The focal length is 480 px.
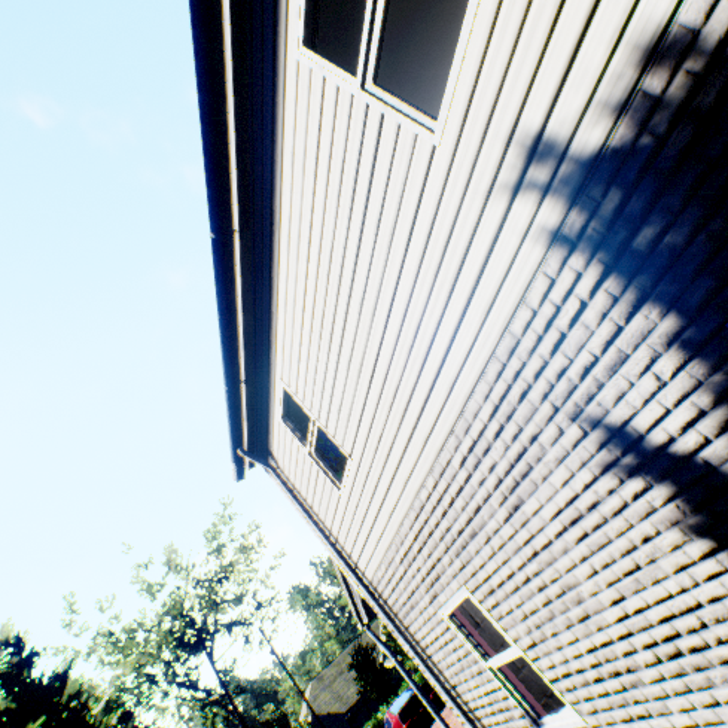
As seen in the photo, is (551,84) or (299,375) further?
(299,375)

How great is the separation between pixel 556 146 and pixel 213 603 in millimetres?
44086

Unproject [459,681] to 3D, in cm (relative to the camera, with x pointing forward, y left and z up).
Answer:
(640, -127, -425)

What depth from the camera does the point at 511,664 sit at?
24.3 ft

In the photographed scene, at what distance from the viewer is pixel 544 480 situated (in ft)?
11.9

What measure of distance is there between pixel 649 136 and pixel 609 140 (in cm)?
18

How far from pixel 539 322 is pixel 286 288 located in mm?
3176

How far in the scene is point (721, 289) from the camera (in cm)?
223

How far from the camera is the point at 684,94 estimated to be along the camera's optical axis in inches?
79.9

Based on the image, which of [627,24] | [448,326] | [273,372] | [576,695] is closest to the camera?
[627,24]

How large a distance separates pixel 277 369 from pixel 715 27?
560 cm

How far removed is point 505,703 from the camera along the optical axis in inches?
223

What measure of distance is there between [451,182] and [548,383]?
148 centimetres

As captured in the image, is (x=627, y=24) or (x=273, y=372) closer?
(x=627, y=24)

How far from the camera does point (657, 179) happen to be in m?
2.24

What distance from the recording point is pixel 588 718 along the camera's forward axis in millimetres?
4489

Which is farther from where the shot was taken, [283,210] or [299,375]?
[299,375]

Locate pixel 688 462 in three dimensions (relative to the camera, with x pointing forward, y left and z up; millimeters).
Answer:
(2699, -1837, -556)

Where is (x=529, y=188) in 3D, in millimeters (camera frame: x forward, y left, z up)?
(2732, -946, 1009)

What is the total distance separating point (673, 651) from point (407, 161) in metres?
3.93

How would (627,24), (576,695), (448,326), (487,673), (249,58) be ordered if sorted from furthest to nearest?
(487,673)
(576,695)
(249,58)
(448,326)
(627,24)

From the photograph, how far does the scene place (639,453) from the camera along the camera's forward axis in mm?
2912

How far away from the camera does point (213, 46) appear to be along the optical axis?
3938 mm
